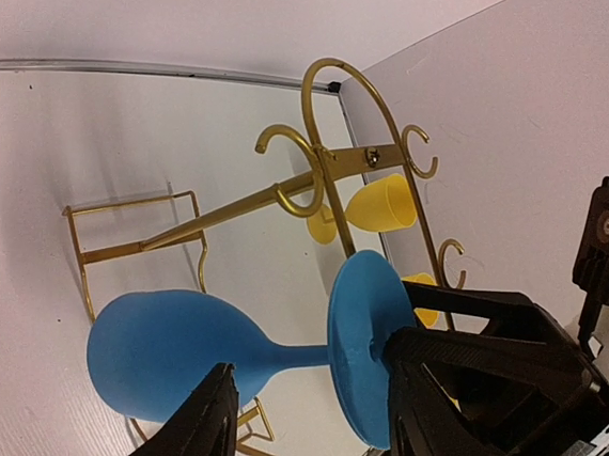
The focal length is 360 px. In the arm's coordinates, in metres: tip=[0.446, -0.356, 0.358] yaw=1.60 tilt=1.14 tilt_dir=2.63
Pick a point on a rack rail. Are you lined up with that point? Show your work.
Rack rail: at (338, 162)
Going straight down, the gripper lands at: (158, 361)
Error right in the picture ≈ 0.020 m
Error up in the picture ≈ 0.082 m
Picture right, in the arm's axes = (cos(yaw), sin(yaw)) = (cos(1.60), sin(1.60)) = (-0.029, 1.000)
Picture up, in the arm's axes = (-sin(yaw), cos(yaw)) = (-1.000, -0.029)
Move = error right × picture right + error up × picture up = 0.020 × (-0.029, 1.000) + 0.082 × (-1.000, -0.029) = (-0.083, 0.018) m
Target = tip + move = (0.446, -0.356) + (-0.083, 0.018) = (0.363, -0.338) m
Length of the move = √((-0.083)² + 0.018²) = 0.085 m
Lined up (within 0.02 m)? 0.085 ≥ 0.02, so no
